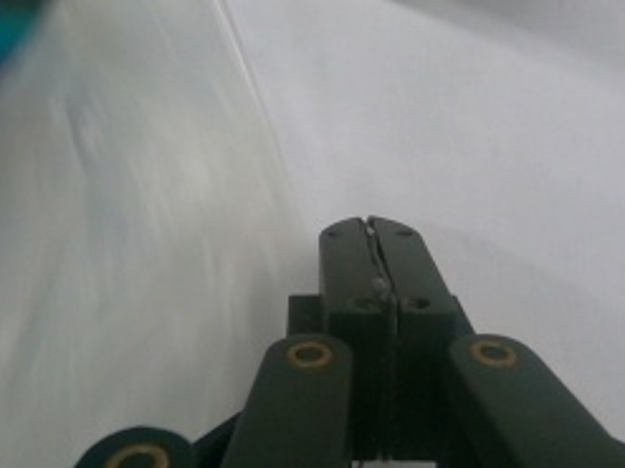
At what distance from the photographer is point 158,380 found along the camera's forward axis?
96mm

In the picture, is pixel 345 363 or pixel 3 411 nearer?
pixel 345 363

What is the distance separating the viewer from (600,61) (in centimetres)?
12.2

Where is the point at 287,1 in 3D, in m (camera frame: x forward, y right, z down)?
(0.140, -0.006, -0.059)

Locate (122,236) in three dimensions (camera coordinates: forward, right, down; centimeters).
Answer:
(10.8, -3.7, 0.0)

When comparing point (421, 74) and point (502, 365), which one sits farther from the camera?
point (421, 74)

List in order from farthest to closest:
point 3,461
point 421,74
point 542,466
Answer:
point 421,74 > point 3,461 > point 542,466

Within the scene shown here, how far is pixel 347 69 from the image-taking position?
131mm

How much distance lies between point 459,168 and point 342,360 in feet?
0.215

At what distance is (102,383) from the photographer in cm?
9.7

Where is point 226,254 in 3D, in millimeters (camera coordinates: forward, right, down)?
(124, -19, 5)

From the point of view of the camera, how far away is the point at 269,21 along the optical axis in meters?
0.139

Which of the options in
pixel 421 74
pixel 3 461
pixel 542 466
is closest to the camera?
pixel 542 466

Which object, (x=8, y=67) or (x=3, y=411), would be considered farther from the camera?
(x=8, y=67)

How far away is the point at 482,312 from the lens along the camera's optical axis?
0.111m

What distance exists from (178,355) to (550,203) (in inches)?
3.18

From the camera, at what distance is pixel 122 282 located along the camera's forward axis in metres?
0.103

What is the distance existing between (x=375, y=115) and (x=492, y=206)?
0.034 m

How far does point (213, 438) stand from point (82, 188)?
2.77 inches

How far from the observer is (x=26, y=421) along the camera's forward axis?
0.096m

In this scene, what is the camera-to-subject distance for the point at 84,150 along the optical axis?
0.119 meters

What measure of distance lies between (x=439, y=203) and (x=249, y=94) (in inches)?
2.09

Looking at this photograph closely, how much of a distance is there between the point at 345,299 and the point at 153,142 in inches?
3.04
